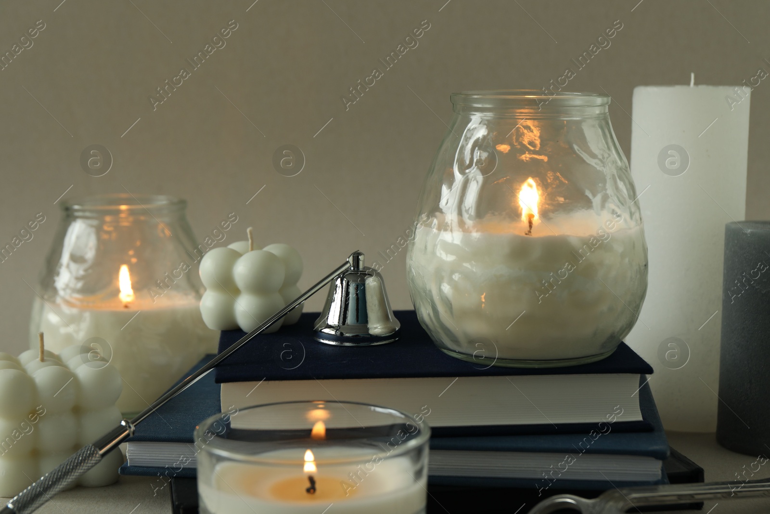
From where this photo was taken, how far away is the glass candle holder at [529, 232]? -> 43.6 centimetres.
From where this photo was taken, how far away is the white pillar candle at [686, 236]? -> 51.6 centimetres.
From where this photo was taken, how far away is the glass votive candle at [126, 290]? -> 56.8 centimetres.
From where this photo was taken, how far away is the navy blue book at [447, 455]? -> 43.2 centimetres.
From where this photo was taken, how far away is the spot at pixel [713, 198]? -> 51.1 centimetres.
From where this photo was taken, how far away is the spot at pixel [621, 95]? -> 76.0 centimetres.
